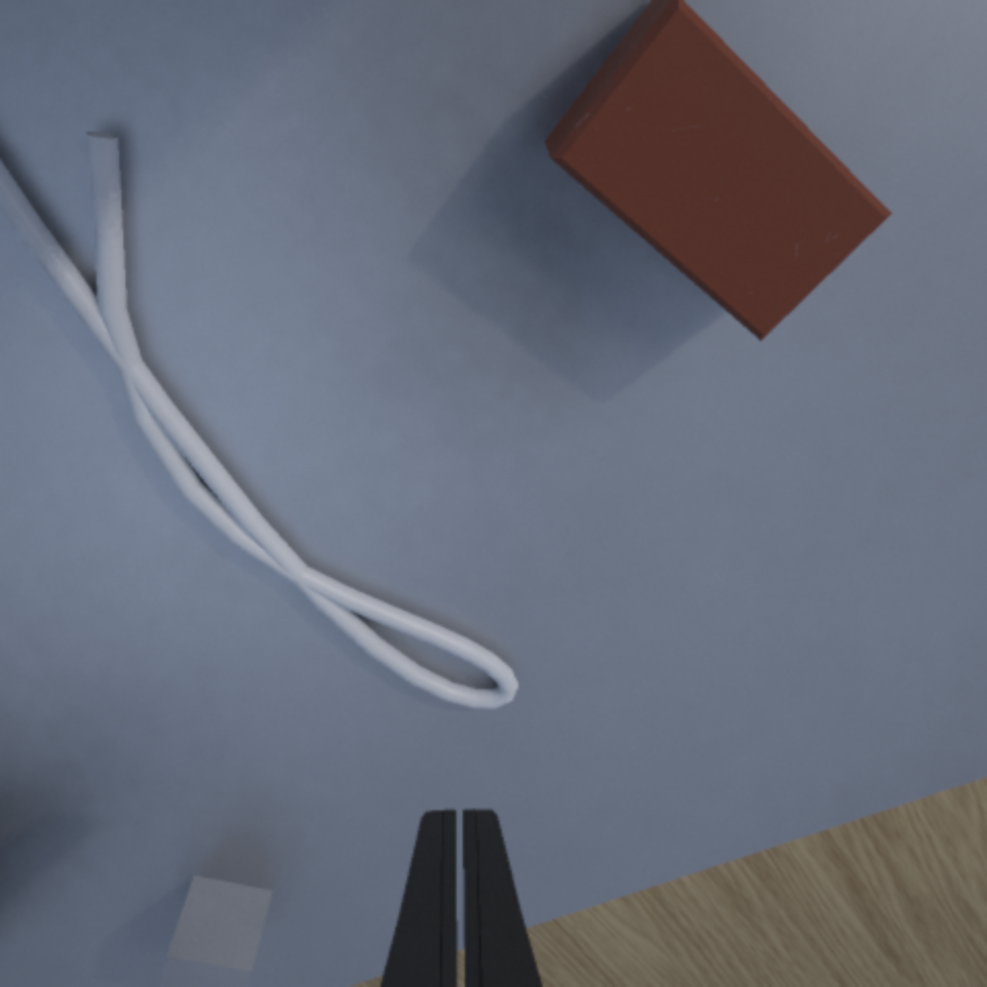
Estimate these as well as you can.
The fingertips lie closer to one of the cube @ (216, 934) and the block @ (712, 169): the block.
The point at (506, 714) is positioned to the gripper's right.
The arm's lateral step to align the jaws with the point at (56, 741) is 0.120 m to the left.
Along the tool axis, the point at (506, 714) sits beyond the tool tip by 0.085 m.
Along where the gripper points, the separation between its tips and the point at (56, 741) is 0.092 m.
